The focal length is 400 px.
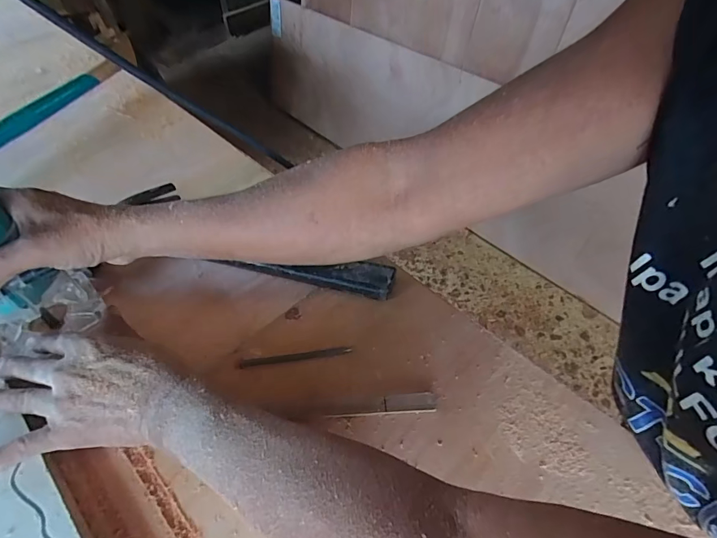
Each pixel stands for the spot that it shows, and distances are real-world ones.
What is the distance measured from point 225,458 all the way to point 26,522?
0.469 ft

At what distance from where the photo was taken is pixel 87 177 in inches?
20.40

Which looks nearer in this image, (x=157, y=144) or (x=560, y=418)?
(x=560, y=418)

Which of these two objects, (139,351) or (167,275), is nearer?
(139,351)

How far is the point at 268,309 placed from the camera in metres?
0.39

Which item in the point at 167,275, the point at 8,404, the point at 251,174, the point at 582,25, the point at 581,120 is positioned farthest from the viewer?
the point at 582,25

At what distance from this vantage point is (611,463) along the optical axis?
12.00 inches

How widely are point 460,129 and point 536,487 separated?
26.3 centimetres

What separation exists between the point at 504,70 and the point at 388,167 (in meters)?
1.20

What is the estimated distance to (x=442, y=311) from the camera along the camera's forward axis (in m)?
0.39

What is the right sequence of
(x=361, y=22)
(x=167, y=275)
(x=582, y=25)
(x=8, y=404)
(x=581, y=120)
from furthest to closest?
(x=361, y=22) > (x=582, y=25) > (x=167, y=275) > (x=8, y=404) > (x=581, y=120)

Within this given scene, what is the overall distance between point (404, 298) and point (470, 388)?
107mm

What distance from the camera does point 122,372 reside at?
0.29 meters

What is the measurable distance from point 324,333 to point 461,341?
5.03 inches

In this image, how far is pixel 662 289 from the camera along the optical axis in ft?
0.81

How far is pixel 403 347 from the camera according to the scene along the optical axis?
0.37 m

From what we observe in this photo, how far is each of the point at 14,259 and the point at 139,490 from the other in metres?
0.19

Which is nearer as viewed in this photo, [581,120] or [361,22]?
[581,120]

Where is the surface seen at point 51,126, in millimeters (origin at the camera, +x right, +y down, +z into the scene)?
(-419, -195, 545)

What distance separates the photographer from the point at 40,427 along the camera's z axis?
28.9cm

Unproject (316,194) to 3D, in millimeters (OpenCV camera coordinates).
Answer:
(-31, -56, 300)

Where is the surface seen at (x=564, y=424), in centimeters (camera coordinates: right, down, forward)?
(16.7, 12.6, 32.4)

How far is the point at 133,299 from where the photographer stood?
38.8 cm
